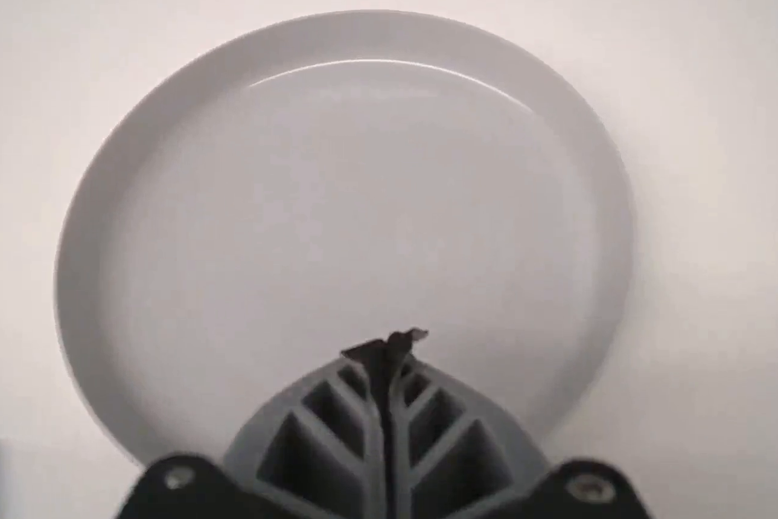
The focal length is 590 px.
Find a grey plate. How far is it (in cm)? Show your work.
Location: (338, 181)
Edge pixels: (60, 249), (630, 210)
Apparent size = √((630 - 60)² + (249 - 210)²) = 571 px
Real size ≈ 18.8 cm
Distance from the camera = focal length × real size / apparent size = 590 × 18.8 / 571 = 19.4 cm
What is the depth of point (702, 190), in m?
0.199
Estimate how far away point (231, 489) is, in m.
0.076
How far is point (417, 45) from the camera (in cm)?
23.7
